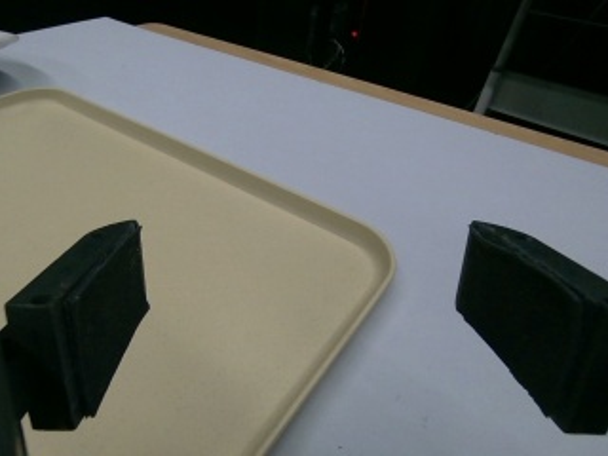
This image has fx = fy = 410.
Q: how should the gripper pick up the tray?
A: pinch its rim and keep it level
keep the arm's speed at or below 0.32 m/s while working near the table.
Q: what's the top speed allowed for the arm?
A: 0.32 m/s
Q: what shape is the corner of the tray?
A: the tray's corner is smoothly rounded.
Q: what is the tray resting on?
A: a pale, whitish tabletop
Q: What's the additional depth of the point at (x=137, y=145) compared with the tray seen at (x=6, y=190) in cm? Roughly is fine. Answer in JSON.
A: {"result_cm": 6}
